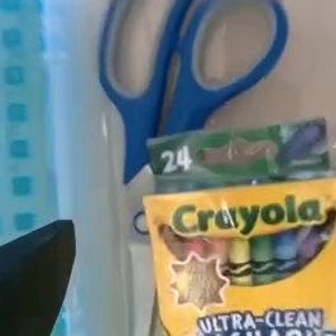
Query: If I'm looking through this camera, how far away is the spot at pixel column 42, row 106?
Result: about 188 millimeters
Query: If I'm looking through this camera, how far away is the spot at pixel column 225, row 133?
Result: about 164 millimeters
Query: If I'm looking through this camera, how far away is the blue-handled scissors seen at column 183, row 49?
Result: about 172 millimeters
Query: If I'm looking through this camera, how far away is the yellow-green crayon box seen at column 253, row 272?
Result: about 141 millimeters
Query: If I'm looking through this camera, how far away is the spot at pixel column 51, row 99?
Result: about 185 millimeters
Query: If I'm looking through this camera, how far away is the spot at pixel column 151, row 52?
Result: about 178 millimeters
